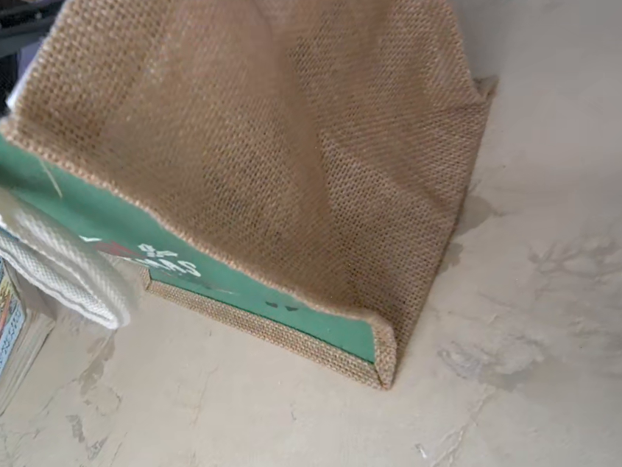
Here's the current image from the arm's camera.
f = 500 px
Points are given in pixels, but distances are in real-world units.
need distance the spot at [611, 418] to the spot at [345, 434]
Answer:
Somewhere around 120 millimetres.
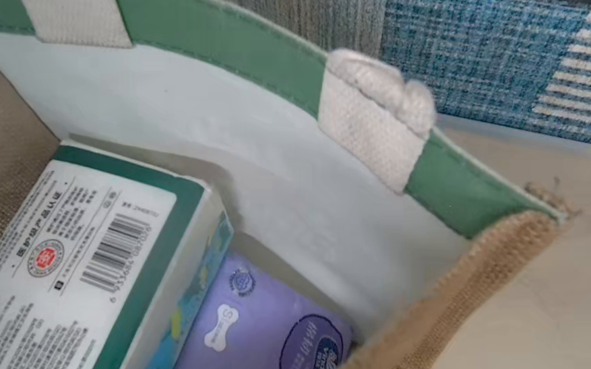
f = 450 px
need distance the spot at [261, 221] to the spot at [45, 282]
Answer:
Somewhere around 102 millimetres.
